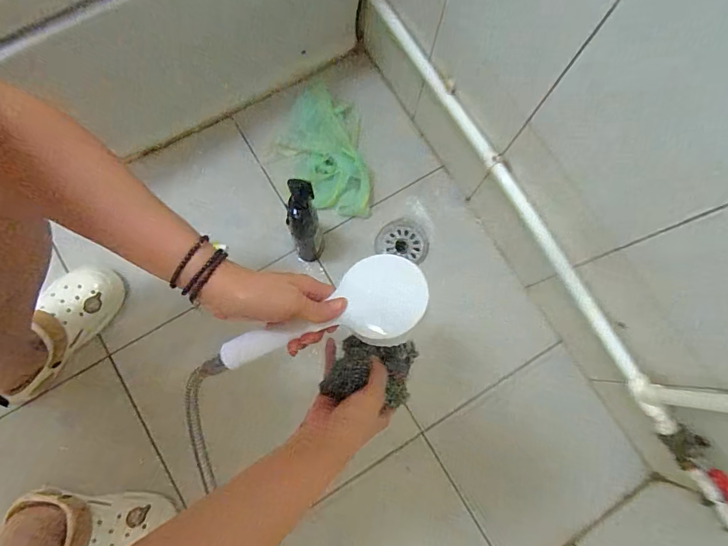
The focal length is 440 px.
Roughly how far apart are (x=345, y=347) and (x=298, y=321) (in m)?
0.109

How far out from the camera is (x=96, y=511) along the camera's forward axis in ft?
2.204

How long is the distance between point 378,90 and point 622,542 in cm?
85.6

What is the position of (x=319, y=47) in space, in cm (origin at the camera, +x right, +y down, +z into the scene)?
(-8.3, -42.1, 82.8)

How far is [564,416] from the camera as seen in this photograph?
779 mm

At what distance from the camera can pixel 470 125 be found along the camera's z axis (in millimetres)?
662

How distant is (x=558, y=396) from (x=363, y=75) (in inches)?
27.13

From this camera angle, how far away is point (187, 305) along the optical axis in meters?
0.804

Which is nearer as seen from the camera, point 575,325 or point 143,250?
point 143,250

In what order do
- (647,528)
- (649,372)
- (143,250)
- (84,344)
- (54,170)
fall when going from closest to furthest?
1. (54,170)
2. (143,250)
3. (649,372)
4. (647,528)
5. (84,344)

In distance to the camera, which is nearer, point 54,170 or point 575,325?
point 54,170

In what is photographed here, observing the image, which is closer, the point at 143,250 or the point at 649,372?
the point at 143,250

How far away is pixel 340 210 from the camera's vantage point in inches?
32.07

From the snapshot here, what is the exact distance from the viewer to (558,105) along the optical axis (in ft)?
1.665

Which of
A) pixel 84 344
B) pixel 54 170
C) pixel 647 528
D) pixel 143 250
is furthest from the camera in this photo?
pixel 84 344

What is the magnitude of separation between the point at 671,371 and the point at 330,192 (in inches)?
23.07

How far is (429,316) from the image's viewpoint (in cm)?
86.5

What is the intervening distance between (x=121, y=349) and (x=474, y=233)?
669mm

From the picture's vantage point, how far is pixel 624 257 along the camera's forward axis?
54.2 cm

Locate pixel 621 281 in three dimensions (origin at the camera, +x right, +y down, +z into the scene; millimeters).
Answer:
(327, 10, 565)

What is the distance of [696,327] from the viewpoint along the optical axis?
1.647 ft

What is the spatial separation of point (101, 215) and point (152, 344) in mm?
510

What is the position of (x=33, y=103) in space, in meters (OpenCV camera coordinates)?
(-0.233, -0.120, 0.312)
